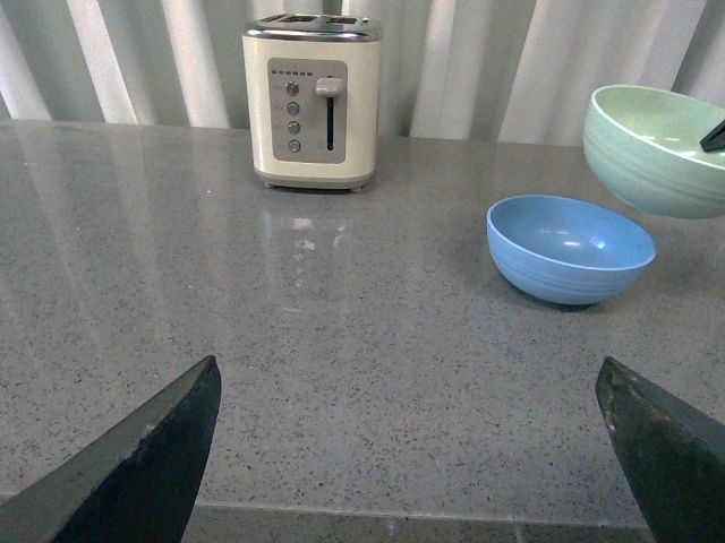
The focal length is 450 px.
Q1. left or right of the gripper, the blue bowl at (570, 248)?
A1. Right

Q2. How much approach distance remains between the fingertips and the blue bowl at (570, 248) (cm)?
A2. 30.9 centimeters

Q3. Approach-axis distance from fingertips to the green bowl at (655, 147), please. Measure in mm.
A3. 226 millimeters

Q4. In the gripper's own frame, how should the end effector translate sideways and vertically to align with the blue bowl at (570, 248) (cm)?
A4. Right: 19.1 centimeters; down: 12.1 centimeters

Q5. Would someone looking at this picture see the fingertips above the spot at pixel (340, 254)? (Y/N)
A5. N

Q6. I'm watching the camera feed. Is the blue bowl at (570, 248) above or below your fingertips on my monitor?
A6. Above

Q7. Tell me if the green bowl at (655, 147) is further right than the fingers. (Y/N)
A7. Y

